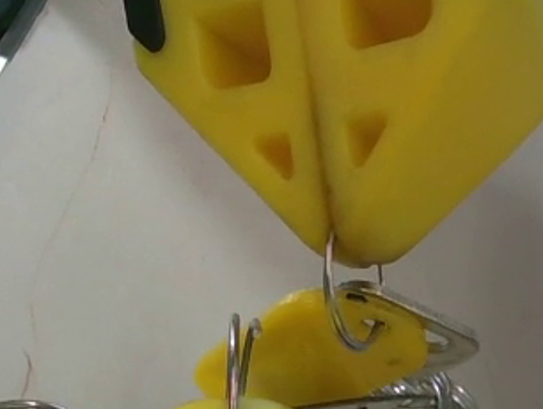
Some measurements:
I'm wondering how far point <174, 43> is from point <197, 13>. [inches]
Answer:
Close to 0.2 inches.
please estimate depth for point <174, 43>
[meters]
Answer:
Roughly 0.089 meters from the viewpoint.
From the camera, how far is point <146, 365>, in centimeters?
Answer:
It's 26.8 centimeters away.
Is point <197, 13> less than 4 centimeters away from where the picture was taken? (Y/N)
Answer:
N
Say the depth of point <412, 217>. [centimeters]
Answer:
8.5 centimeters.
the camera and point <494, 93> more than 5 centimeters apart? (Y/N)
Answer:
Y
